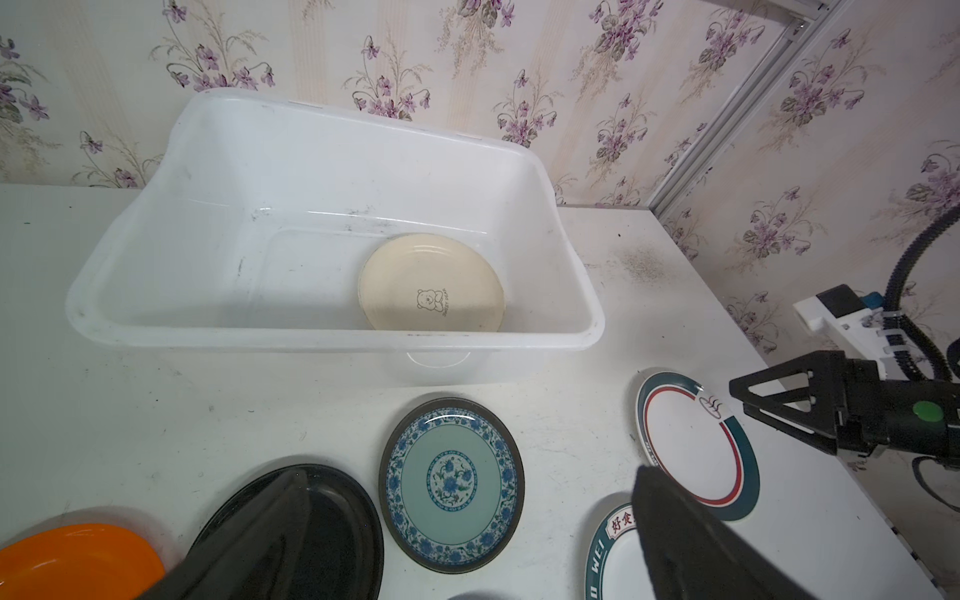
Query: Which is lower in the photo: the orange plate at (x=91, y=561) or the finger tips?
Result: The orange plate at (x=91, y=561).
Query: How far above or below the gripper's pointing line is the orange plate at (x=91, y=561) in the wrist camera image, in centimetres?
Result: 18.5 cm down.
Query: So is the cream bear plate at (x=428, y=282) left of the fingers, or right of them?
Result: Left.
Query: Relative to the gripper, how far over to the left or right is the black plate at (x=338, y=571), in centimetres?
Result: 11.5 cm to the left.
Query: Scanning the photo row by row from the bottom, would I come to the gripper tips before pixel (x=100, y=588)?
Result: No.
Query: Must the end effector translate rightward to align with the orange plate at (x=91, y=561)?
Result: No.
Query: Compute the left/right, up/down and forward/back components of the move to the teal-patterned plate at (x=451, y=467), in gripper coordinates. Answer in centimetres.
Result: 2.4 cm to the left, then 22.6 cm down, then 18.0 cm forward.
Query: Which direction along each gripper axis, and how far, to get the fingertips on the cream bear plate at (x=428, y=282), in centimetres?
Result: 6.4 cm to the left, then 10.6 cm down, then 36.1 cm forward.
